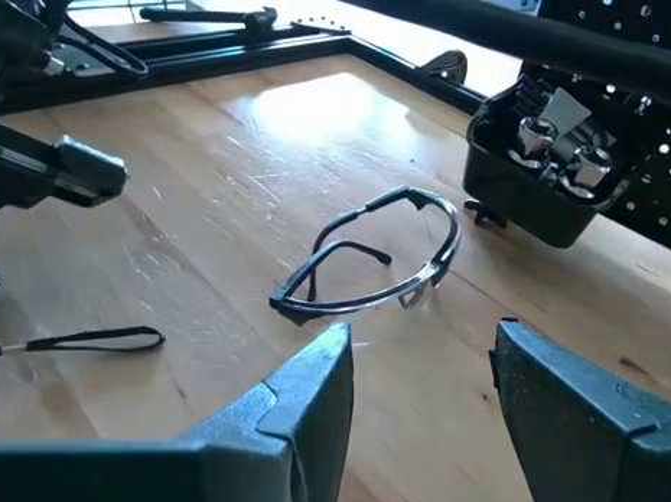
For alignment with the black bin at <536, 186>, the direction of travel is right.
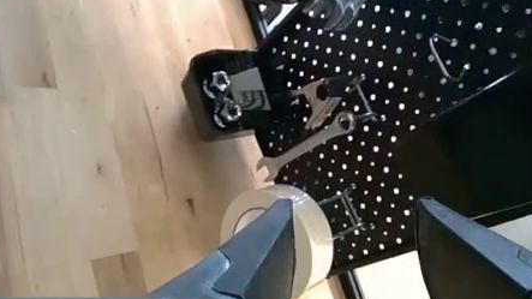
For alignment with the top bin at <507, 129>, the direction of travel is right.
